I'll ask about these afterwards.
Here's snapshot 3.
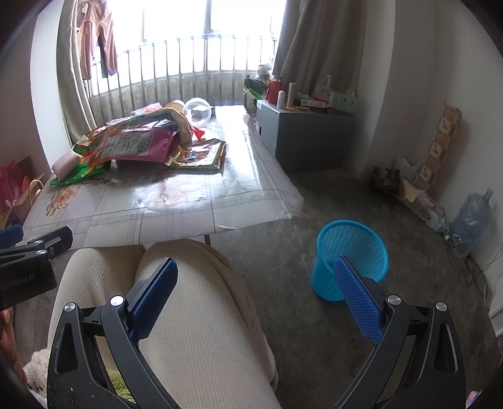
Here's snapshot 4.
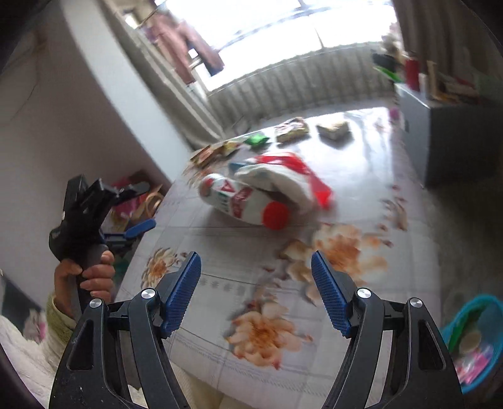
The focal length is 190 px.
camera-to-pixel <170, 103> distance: 1086 millimeters
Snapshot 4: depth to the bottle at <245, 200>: 262 millimeters
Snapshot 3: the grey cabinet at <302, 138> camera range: 1049 millimeters
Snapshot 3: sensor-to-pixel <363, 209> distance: 981 millimeters
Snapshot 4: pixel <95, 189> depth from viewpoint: 163 millimeters
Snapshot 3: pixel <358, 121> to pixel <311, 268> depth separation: 421 millimeters
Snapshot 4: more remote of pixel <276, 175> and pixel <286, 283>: Pixel <276, 175>
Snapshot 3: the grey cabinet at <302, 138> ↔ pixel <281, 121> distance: 182 millimeters
